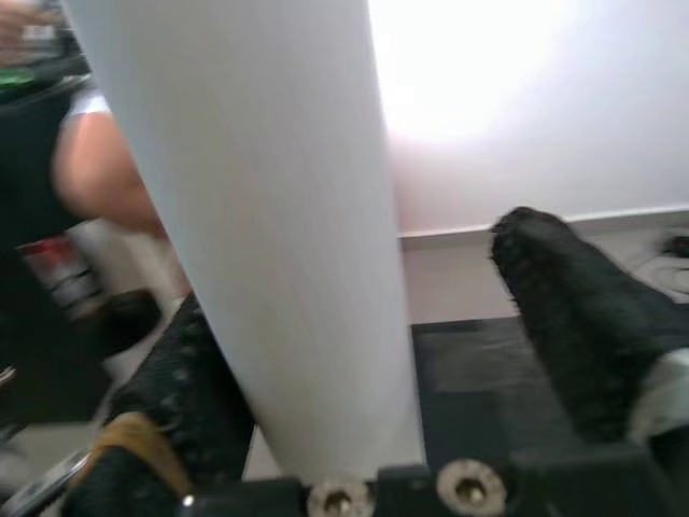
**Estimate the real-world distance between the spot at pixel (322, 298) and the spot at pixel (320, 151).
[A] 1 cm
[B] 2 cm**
[B] 2 cm

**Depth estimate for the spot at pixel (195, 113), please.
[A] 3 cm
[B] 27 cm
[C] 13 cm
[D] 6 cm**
[D] 6 cm

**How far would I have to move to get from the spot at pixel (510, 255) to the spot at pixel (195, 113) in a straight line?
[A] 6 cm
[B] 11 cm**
[A] 6 cm

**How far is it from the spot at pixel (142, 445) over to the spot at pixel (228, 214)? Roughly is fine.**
4 cm

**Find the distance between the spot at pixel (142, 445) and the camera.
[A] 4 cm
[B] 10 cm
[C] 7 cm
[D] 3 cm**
[C] 7 cm

